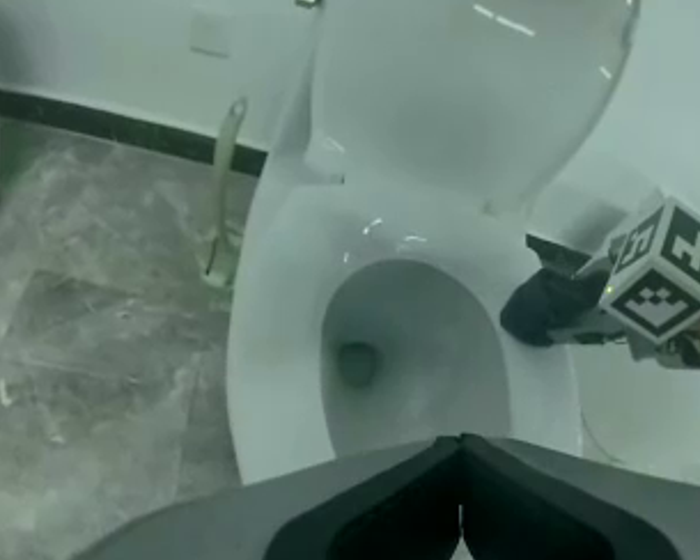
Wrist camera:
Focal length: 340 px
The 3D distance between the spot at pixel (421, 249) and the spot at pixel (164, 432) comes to 54.2 cm.
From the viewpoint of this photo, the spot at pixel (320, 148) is 39.4 cm away.
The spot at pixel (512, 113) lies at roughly 36.5 cm from the camera.
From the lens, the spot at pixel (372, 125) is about 39.1 cm away.
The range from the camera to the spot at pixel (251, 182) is 91.9 cm.
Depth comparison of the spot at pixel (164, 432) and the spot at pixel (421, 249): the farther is the spot at pixel (164, 432).
